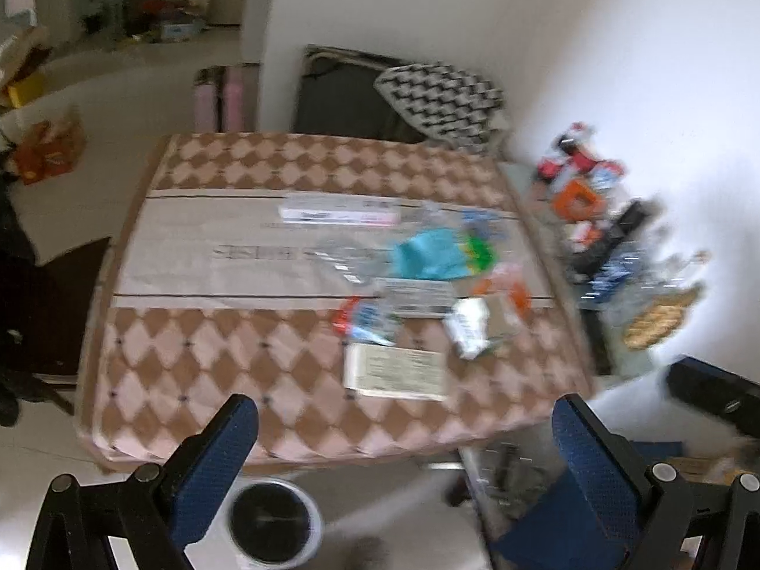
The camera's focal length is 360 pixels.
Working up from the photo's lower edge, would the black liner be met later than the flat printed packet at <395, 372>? no
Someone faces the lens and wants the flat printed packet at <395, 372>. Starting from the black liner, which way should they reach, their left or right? left
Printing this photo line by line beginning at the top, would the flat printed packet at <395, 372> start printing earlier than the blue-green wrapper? no
